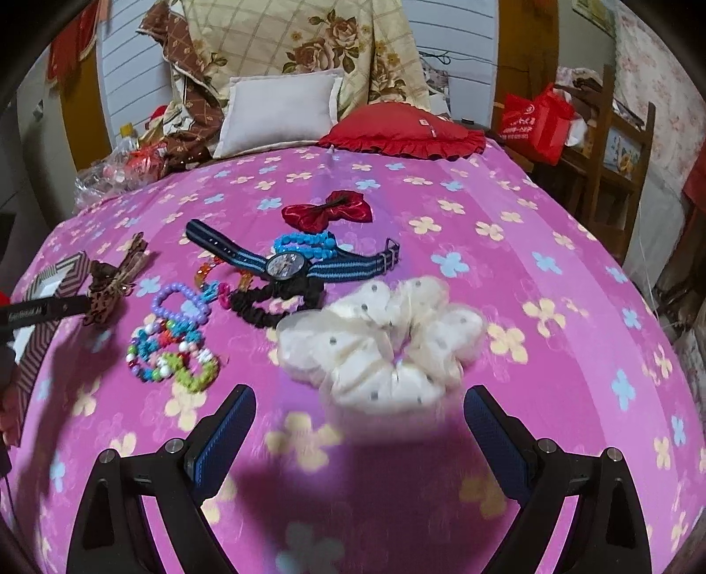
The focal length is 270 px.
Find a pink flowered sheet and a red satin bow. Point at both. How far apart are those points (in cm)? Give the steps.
Pink flowered sheet: pixel (551, 247), depth: about 27.5 cm
Red satin bow: pixel (326, 211), depth: about 29.8 cm
Difference across the image: about 28.5 cm
Depth difference = 29.8 - 27.5 = 2.3 cm
Straight-line distance = sqrt(difference across the image^2 + depth difference^2) = sqrt(28.5^2 + 2.3^2) = 28.6 cm
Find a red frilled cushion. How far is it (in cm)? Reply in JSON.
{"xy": [402, 132], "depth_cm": 48.3}
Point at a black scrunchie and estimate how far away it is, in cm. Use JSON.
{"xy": [273, 304], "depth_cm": 21.8}
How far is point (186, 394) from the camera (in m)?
0.164
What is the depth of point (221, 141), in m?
0.690
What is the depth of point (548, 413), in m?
0.144
